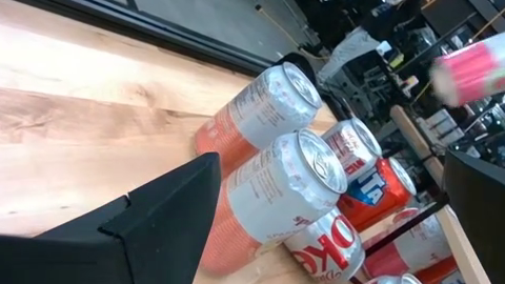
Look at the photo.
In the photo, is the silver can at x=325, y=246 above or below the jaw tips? below
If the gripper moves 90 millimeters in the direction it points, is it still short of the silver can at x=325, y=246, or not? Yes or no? yes
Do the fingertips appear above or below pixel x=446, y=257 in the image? above
